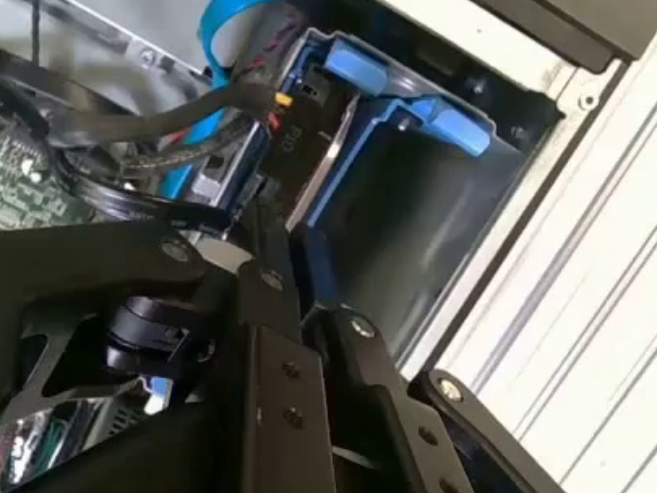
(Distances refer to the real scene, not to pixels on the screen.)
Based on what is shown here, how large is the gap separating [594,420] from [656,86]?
18.5cm

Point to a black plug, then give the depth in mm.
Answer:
[283, 128], 174 mm

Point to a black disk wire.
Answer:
[143, 201]

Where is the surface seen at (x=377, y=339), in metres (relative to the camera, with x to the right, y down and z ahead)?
(0.009, 0.018, 0.125)

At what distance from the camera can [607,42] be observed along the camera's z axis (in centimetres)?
16.6

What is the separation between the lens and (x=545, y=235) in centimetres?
35.4

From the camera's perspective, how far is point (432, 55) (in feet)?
0.566

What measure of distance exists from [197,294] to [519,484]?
62 millimetres

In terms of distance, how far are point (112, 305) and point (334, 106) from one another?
0.098m

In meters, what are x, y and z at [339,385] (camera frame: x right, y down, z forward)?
(0.002, 0.024, 0.112)

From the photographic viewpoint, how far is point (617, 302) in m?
0.367

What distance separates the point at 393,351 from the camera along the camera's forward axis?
0.647 feet

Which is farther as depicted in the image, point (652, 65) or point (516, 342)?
point (516, 342)

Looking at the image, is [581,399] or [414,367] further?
[581,399]

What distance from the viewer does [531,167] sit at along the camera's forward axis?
0.574 feet

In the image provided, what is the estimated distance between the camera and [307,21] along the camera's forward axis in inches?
6.87

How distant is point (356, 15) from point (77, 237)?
0.346ft

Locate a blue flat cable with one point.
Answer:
(232,5)

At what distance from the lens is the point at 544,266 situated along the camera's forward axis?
0.358 metres

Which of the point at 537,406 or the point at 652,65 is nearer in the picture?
the point at 652,65
